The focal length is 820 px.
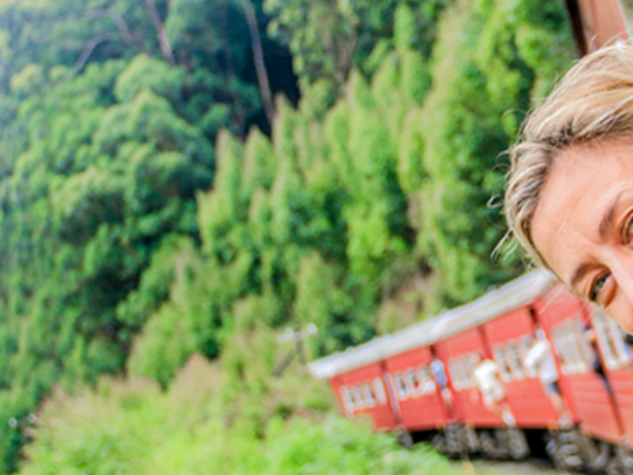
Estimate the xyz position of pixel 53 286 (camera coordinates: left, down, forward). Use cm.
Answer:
(803, 153, 2663)

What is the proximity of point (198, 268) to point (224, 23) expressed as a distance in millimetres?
11887

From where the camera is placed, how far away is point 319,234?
26.3m

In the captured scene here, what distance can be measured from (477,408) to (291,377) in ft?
30.6

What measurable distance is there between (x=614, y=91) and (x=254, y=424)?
19.2 m

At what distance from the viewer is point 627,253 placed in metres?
1.03

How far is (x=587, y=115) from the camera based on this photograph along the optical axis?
1.08 metres

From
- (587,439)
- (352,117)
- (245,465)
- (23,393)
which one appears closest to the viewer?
(587,439)

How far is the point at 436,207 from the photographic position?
761 inches

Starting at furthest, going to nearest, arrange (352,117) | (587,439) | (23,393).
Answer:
1. (352,117)
2. (23,393)
3. (587,439)

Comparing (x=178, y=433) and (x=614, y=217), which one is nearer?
(x=614, y=217)

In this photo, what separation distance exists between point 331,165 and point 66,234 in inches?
364

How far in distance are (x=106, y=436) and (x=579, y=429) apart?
7.57 meters

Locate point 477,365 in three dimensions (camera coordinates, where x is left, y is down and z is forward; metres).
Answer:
(-2.43, 1.94, 12.15)

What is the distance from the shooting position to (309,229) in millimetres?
26438

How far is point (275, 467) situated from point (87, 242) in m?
18.7

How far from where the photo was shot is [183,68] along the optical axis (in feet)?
112

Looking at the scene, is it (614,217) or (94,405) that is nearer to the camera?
(614,217)

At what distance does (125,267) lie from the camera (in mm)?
29589

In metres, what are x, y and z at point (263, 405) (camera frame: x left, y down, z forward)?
(1.26, 4.17, 20.70)

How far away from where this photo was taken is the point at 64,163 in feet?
99.8

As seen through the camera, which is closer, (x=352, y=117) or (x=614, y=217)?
(x=614, y=217)

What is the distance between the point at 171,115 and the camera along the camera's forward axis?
31788 mm
